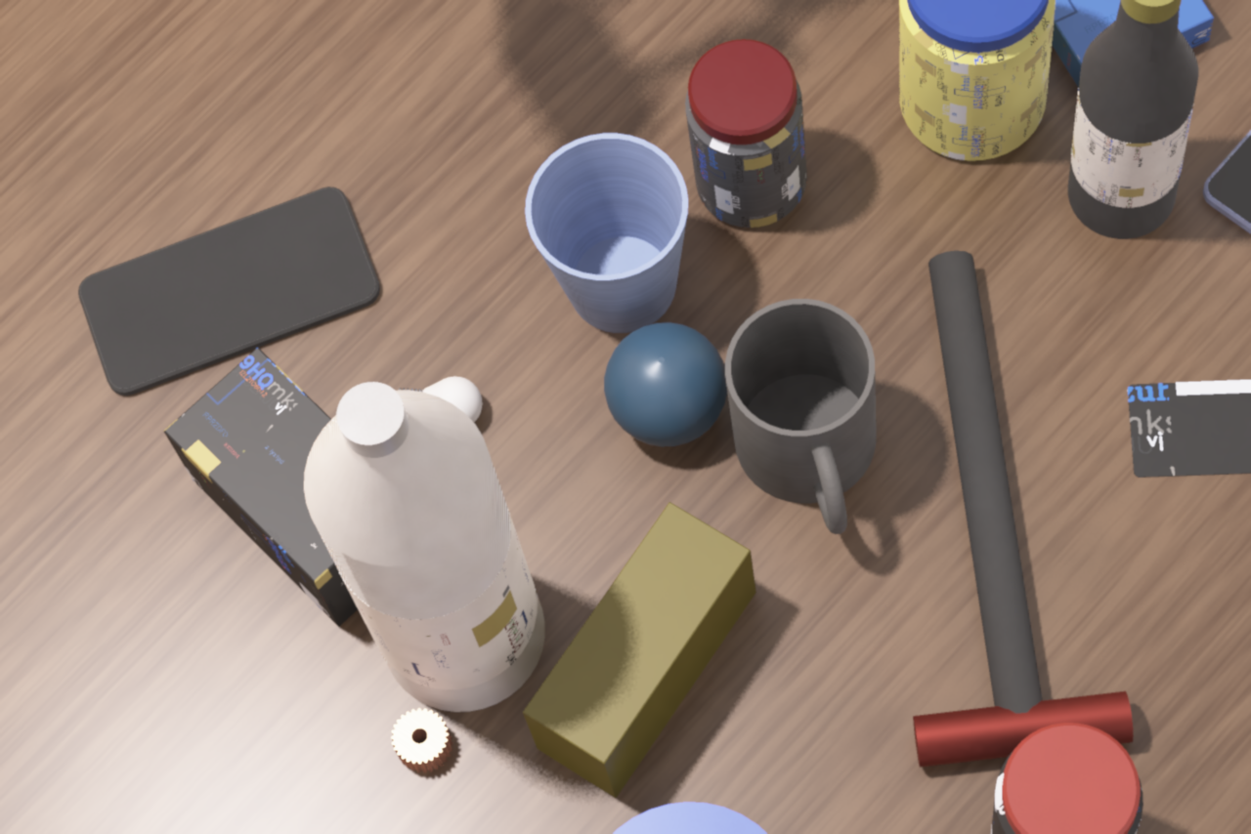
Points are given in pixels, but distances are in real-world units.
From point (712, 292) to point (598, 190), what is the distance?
88 millimetres

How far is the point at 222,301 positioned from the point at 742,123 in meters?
0.319

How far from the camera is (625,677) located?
5.066ft

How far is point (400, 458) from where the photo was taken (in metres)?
1.362

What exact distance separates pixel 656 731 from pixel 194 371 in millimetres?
338

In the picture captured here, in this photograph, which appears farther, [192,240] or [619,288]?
[192,240]

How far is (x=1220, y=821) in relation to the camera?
155.9cm

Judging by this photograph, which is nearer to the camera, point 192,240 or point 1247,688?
point 1247,688

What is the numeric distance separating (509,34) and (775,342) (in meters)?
0.277

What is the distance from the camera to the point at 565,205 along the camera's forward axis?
1661mm

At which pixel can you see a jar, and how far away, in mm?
(747, 133), 1605 mm

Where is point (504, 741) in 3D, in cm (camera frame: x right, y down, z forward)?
(-6.4, 17.1, 160.7)

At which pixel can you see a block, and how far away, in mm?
(641, 649), 1549 mm

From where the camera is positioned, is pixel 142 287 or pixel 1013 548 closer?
pixel 1013 548

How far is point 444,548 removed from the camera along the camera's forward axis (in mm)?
1401

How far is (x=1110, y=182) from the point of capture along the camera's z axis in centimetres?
162.7

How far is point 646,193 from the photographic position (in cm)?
166.3

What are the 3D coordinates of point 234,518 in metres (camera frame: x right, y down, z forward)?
(-0.212, 0.055, 1.651)

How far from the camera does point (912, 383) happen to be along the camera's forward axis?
1.665m
